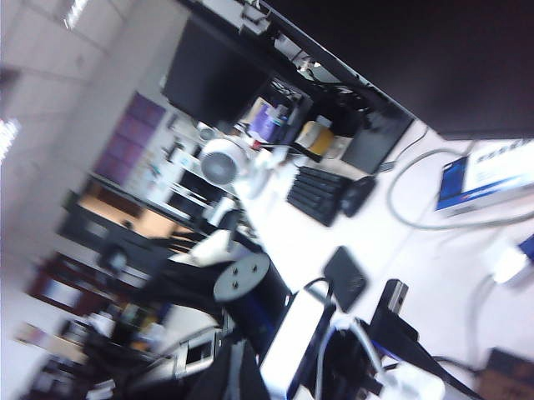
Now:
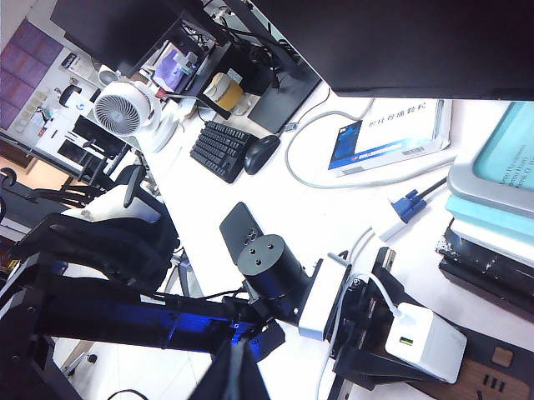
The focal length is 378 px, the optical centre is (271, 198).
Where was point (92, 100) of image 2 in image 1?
[193, 155]
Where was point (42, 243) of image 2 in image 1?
[159, 289]
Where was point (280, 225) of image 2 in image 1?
[389, 269]
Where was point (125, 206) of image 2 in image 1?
[228, 250]
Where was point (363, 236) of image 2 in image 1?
[483, 283]
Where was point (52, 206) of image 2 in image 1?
[164, 252]
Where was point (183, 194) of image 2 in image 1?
[282, 238]
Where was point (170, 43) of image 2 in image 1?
[261, 99]
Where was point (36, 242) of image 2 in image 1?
[154, 289]
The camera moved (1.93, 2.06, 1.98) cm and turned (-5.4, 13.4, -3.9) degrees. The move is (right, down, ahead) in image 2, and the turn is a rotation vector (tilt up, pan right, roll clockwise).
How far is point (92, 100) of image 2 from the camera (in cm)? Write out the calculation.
In image 1: (193, 155)
Lens distortion: small
Corrected for the turn = (193, 155) rotated by (5.4, -13.4, 3.9) degrees = (97, 104)
Disparity in x = 97 − 92 = 5 px, too small to triangulate
Depth ≈ 346.1 cm
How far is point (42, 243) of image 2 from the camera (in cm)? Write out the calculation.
In image 1: (159, 289)
Lens distortion: small
Corrected for the turn = (159, 289) rotated by (5.4, -13.4, 3.9) degrees = (51, 248)
Disparity in x = 51 − 42 = 9 px, too small to triangulate
Depth ≈ 167.3 cm
